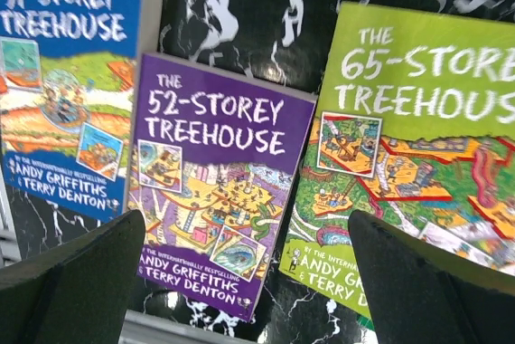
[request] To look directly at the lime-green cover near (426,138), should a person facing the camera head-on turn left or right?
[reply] left
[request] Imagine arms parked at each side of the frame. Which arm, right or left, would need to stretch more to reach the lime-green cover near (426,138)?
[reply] left
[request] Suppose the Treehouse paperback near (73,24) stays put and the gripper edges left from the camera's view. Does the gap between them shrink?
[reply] yes
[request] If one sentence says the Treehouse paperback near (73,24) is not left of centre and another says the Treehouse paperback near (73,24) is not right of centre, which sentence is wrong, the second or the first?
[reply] the first
